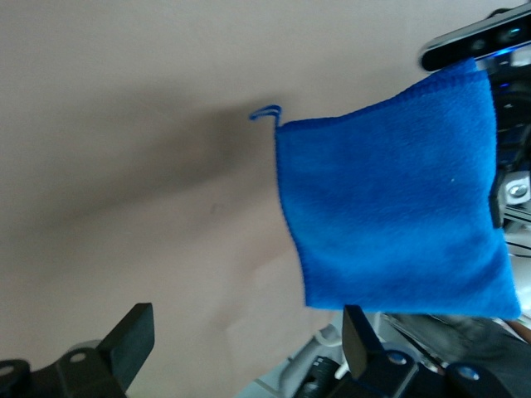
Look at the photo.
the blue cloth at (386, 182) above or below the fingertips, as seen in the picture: above
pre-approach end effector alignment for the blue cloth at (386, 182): right: 10 cm and up: 7 cm
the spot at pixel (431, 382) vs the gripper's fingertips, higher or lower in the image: lower
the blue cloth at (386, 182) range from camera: 25 cm
